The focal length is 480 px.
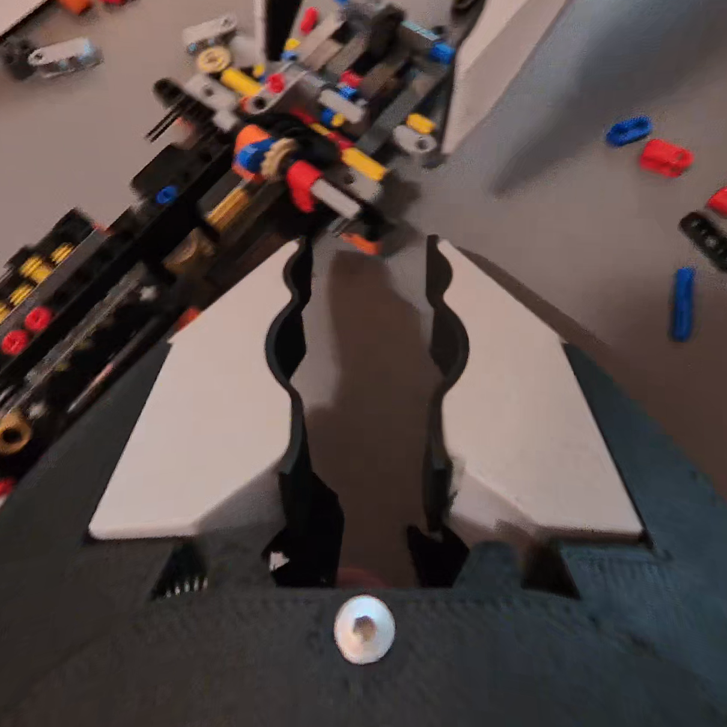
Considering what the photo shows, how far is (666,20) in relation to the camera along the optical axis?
174mm

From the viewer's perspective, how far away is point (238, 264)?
165mm

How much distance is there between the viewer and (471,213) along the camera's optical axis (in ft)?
0.547

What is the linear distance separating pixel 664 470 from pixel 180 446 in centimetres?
7.1

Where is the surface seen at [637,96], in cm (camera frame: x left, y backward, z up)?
(-10.5, -17.0, 10.3)

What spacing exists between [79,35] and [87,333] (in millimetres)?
149

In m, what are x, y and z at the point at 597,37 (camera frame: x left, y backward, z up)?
(-0.094, -0.175, 0.131)

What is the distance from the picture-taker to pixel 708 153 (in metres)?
0.165

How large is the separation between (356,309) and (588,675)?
0.411ft

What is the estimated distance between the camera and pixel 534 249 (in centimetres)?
16.4

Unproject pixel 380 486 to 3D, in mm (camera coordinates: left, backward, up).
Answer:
(-5, -155, -35)

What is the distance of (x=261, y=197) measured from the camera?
14.8 centimetres

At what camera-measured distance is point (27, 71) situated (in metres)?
0.185

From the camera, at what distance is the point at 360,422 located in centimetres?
15.8

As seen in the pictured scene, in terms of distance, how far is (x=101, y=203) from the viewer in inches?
6.91

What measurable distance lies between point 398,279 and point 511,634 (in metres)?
0.125
